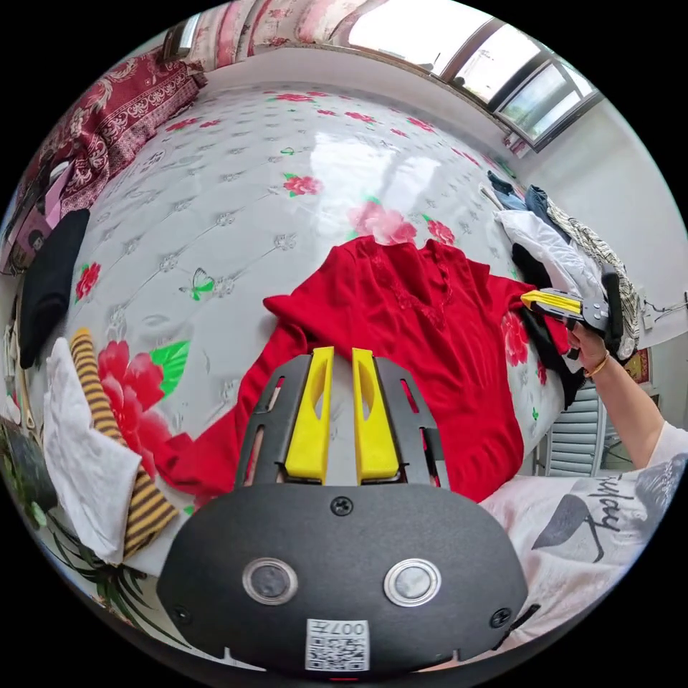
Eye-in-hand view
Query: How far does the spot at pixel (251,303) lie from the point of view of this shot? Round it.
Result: roughly 0.22 metres
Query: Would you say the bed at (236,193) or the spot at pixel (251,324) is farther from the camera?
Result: the bed at (236,193)
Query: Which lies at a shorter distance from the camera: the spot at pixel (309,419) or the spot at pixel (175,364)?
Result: the spot at pixel (309,419)
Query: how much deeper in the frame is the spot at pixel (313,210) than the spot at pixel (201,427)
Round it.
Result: roughly 0.10 metres
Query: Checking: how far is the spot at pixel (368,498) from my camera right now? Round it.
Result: roughly 0.05 metres
